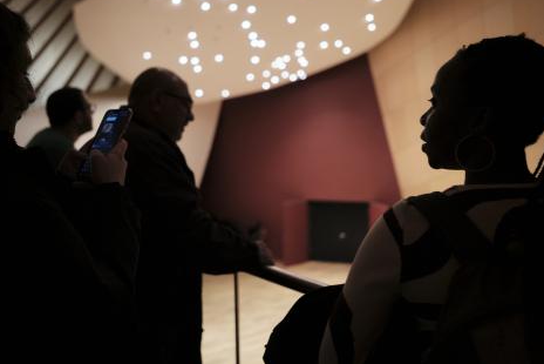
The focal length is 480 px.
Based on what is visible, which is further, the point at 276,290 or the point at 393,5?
the point at 276,290

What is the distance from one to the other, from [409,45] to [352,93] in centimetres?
144

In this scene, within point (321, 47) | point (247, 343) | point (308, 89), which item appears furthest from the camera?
point (308, 89)

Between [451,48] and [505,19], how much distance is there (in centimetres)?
82

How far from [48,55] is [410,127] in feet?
15.9

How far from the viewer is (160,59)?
21.8ft

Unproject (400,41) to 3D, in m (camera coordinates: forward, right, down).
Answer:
(6.27, 1.69, -1.85)

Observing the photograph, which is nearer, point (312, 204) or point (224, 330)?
point (224, 330)

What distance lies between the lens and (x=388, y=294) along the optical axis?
2.27 feet

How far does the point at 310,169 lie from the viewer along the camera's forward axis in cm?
806

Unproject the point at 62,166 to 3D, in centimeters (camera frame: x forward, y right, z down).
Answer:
(104, -46, -3)

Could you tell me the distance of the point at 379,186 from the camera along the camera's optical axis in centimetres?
728

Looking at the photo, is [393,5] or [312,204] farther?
[312,204]

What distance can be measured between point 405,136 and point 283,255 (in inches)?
116

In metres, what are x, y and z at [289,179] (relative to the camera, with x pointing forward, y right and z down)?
(8.34, 0.29, -0.05)

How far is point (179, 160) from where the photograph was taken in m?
1.50

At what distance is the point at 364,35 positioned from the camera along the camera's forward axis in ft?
20.7

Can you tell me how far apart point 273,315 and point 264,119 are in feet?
12.1

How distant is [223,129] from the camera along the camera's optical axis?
9.10m

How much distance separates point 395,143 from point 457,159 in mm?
6319

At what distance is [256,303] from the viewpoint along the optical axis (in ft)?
21.4

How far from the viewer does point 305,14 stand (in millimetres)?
5790

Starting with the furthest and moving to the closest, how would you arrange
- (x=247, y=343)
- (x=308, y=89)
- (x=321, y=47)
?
(x=308, y=89), (x=321, y=47), (x=247, y=343)
